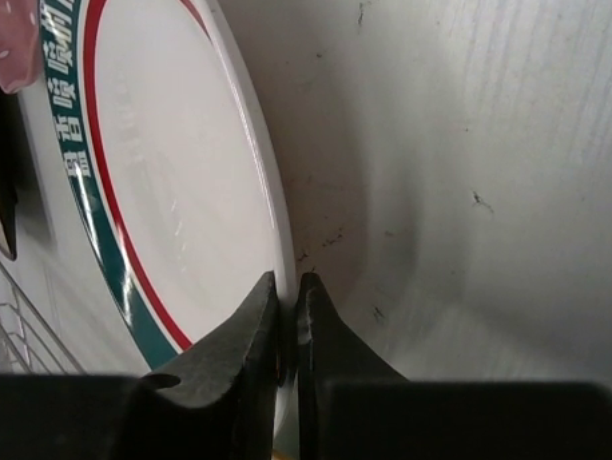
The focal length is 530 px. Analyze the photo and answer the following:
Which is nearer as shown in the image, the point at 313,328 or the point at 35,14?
the point at 313,328

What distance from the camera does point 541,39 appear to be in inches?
3.90

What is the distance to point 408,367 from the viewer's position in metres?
0.15

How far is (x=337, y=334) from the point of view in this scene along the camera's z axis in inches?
3.90

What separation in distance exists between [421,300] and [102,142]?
0.17 metres

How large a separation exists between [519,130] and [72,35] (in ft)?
0.61

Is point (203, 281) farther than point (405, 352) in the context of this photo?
Yes

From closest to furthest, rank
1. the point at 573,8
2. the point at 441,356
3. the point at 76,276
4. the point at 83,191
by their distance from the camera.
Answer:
the point at 573,8
the point at 441,356
the point at 83,191
the point at 76,276

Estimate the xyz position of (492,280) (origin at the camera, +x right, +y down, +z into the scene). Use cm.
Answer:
(4.4, 1.2, 12.2)

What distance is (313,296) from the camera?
124 mm

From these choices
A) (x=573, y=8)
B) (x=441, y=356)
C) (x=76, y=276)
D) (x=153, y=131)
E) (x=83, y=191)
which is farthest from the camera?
(x=76, y=276)

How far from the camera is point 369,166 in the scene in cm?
14.1

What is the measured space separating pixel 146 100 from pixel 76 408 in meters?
0.20

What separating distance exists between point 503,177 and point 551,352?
1.60 inches

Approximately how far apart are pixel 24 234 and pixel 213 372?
45.4 cm

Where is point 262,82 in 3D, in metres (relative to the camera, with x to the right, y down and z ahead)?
(-0.014, -0.046, 0.165)

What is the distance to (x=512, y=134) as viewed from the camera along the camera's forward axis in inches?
4.28

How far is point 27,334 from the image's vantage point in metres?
0.59

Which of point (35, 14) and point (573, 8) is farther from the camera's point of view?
point (35, 14)

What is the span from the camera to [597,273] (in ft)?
0.34

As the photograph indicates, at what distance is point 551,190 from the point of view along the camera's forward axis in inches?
4.15

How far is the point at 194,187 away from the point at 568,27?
0.15 metres

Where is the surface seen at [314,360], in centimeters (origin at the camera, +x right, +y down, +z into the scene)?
(0.1, 2.2, 8.7)
